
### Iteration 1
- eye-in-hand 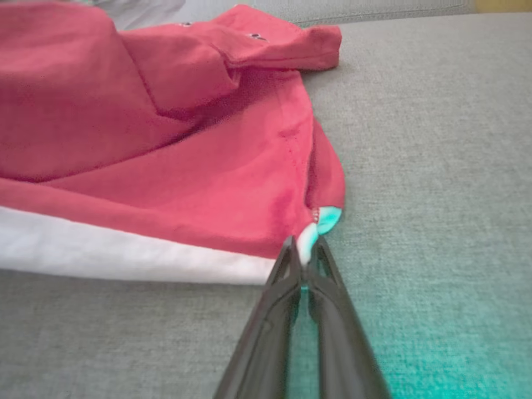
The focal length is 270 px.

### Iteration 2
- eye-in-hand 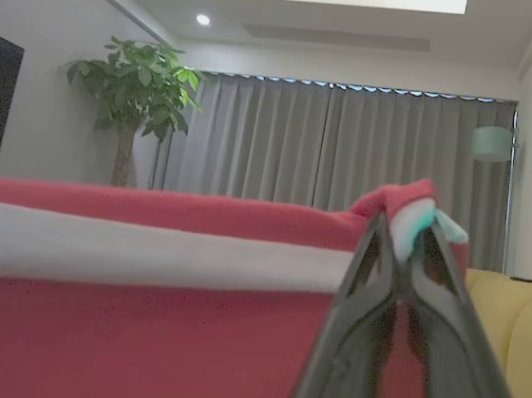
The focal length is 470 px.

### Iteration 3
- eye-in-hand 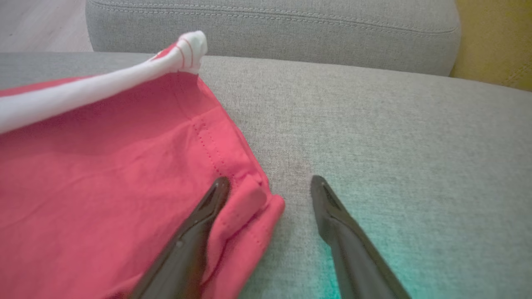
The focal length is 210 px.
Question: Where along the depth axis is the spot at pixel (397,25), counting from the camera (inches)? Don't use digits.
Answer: Ten inches

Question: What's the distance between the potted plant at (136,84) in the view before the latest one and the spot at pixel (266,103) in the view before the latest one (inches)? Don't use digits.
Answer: Forty-three inches

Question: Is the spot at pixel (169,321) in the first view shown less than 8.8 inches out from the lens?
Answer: Yes

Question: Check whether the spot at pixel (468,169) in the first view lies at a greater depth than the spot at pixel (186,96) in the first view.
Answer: No

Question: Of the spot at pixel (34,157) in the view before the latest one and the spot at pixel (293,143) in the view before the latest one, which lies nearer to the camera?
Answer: The spot at pixel (34,157) in the view before the latest one

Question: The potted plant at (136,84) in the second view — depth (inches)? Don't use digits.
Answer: One hundred thirty-four inches

